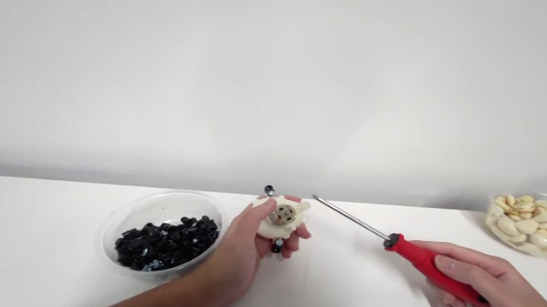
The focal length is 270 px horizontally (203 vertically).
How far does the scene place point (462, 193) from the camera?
535 mm

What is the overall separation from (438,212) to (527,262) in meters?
0.126

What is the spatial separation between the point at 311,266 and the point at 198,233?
15.2 centimetres

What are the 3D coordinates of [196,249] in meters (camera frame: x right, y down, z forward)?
(-0.092, 0.154, 0.349)

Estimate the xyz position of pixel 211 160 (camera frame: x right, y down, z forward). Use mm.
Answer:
(-111, 15, 499)

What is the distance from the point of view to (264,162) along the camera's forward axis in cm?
49.0

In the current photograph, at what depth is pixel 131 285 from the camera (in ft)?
1.014

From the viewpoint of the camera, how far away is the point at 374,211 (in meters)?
0.451

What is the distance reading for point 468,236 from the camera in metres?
0.409

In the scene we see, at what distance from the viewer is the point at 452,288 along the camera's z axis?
27.1 cm

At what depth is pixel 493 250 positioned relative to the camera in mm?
393

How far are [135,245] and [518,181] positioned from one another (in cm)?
67.7

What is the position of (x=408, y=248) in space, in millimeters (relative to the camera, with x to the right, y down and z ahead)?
(138, 128, 284)

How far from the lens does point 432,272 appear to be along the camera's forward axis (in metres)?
0.276

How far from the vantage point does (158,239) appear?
1.133ft
